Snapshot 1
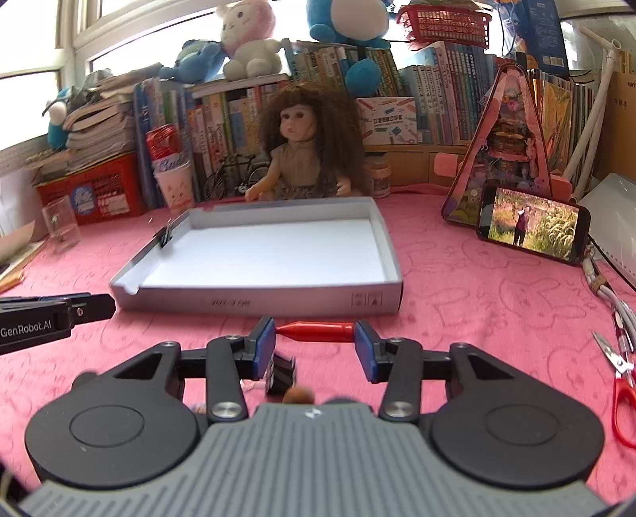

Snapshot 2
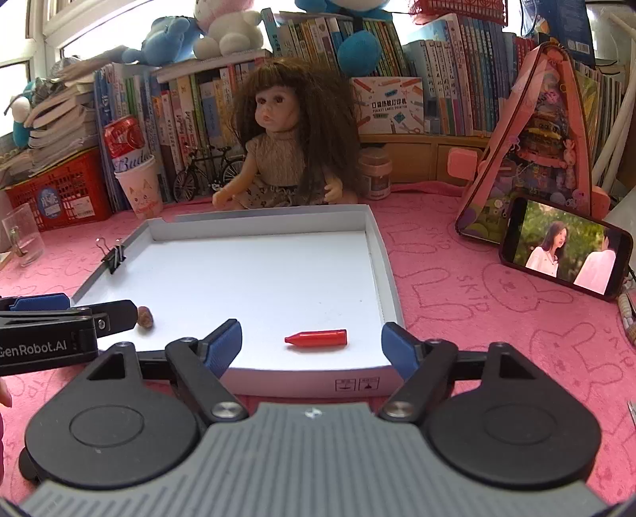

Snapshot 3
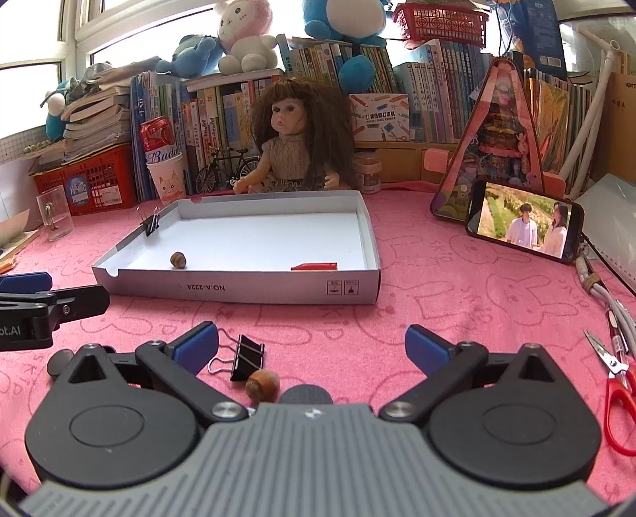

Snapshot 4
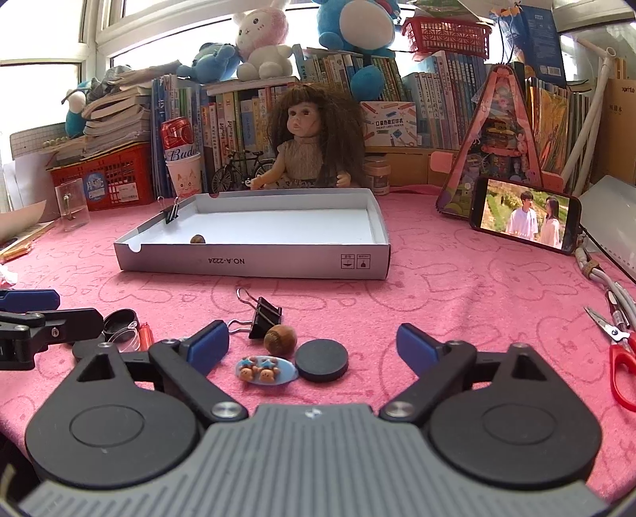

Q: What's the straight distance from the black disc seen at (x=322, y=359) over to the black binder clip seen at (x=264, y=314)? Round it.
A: 6 cm
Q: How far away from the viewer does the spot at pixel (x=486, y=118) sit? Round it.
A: 34 cm
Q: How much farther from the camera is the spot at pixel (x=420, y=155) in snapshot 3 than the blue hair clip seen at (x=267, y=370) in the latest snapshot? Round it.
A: 39 cm
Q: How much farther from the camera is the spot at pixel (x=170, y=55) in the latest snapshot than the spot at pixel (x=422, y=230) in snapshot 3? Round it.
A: 31 cm
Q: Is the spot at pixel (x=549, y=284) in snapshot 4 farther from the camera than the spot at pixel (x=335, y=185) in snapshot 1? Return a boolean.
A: False
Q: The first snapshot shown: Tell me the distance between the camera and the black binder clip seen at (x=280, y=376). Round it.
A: 19 cm
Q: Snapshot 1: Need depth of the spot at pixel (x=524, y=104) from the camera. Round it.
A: 28 cm
